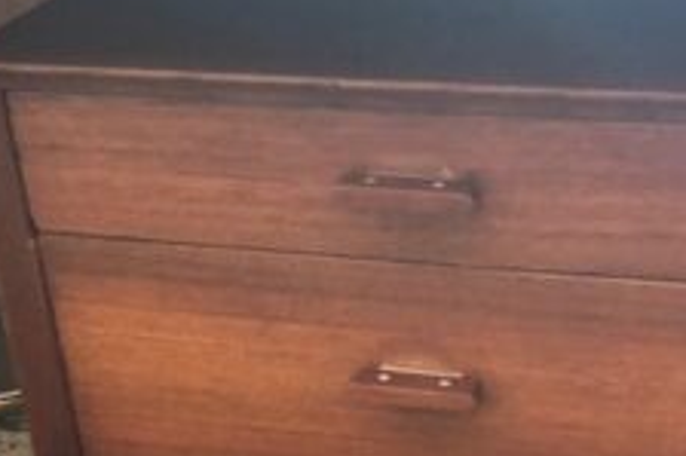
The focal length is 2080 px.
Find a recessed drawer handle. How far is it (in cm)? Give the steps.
Pixel: (411, 191)
Endpoints: (338, 188), (479, 200)
Apparent span = √((479 - 338)² + (200 - 188)²) = 142 px
Physical span ≈ 6.8 cm
Depth = focal length · physical span / apparent span = 2080 · 6.8 / 142 = 99.6 cm
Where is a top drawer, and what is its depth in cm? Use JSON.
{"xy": [457, 185], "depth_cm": 99.9}
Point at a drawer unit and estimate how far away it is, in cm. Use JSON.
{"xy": [463, 344], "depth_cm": 104.7}
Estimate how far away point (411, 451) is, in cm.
109.0
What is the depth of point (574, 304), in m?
1.020
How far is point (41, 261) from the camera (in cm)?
108.5
